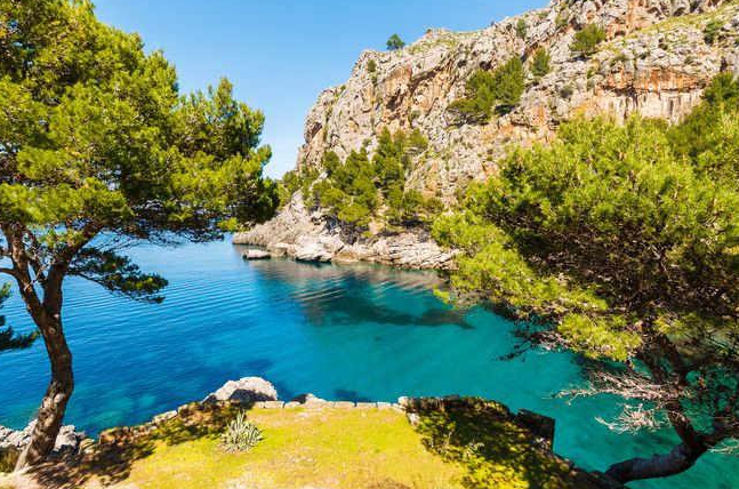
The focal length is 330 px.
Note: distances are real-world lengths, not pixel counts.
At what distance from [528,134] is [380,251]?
33.1 metres

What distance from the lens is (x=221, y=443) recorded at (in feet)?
33.4

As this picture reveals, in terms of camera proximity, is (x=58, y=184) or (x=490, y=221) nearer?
(x=58, y=184)

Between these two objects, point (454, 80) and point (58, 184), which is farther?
point (454, 80)

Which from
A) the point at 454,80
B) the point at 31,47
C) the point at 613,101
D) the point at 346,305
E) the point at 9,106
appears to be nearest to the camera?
the point at 9,106

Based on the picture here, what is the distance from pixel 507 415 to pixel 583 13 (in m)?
83.5

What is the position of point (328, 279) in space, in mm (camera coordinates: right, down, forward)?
(-6476, 5333, 50769)

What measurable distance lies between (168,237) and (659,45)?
249 feet

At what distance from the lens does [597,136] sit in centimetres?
947

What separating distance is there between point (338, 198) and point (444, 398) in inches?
2198

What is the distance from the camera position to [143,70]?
8878 mm

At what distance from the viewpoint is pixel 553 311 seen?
8.92 m

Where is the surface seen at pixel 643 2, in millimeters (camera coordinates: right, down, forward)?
(50983, -45153, 63120)

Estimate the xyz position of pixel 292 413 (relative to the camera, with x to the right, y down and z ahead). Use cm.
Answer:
(-290, 629, 1233)

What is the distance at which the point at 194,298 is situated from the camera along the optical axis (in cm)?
4131

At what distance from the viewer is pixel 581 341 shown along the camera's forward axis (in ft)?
25.2

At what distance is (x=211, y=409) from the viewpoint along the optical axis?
1282 cm

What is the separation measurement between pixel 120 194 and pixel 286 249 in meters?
68.7

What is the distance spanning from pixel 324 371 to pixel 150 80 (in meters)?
20.0

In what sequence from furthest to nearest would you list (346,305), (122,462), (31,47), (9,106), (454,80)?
(454,80) → (346,305) → (122,462) → (31,47) → (9,106)

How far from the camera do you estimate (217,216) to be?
9.80 meters

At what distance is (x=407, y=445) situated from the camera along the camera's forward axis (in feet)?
34.5

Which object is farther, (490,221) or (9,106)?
(490,221)
